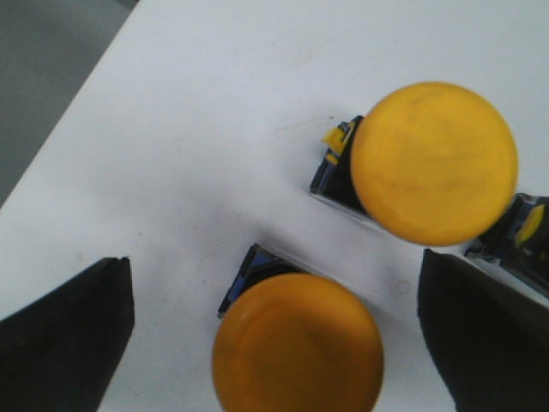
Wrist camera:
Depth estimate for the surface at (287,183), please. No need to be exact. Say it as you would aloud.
Seventeen centimetres.
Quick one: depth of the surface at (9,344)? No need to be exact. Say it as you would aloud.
Six centimetres.
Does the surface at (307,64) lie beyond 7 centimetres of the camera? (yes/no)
Yes.
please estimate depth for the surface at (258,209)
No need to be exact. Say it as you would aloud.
Seventeen centimetres.
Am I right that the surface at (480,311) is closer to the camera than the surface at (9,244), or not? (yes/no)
Yes.
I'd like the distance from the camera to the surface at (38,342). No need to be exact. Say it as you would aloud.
Seven centimetres.
